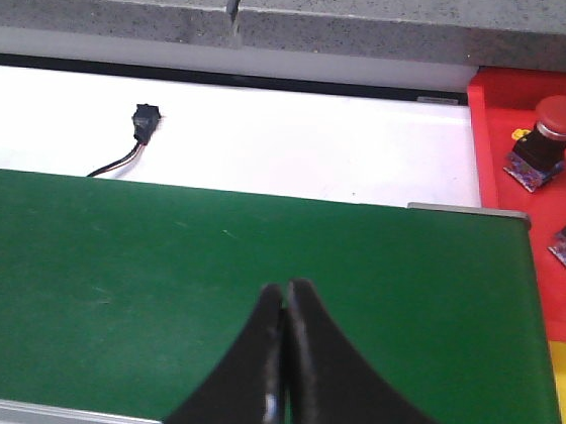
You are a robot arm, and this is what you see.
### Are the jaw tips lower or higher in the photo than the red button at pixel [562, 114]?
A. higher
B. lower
B

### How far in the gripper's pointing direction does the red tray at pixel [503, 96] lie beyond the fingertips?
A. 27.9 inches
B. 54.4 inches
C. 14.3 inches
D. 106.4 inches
C

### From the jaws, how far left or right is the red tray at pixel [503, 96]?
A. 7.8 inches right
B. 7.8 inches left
A

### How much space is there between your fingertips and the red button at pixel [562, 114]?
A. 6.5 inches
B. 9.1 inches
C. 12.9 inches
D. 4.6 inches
C

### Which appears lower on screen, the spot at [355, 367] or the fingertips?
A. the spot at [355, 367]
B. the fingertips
A

